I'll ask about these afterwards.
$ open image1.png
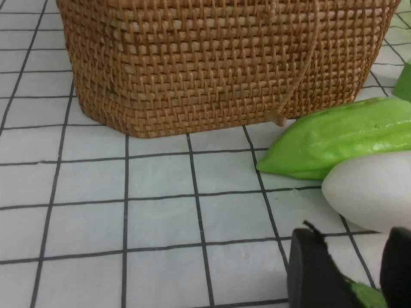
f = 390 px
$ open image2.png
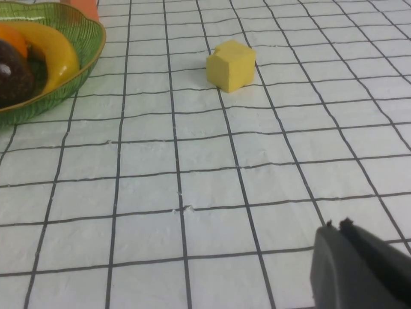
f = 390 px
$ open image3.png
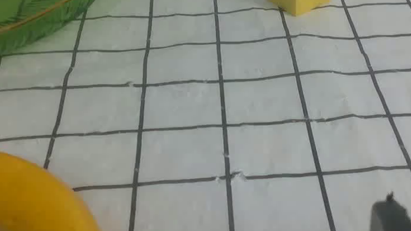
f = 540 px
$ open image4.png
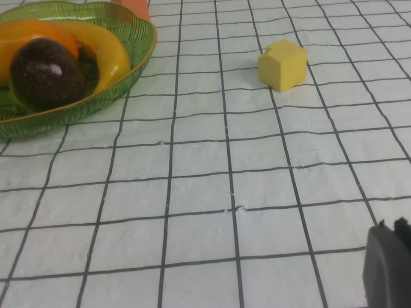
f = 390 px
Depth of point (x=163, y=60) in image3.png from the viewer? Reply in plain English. Its depth is about 14.3 inches.
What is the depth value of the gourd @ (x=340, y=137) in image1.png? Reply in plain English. Close to 10.6 inches.
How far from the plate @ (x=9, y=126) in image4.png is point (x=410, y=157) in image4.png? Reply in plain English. I'd say 12.9 inches.
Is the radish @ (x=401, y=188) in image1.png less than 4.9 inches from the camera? No.
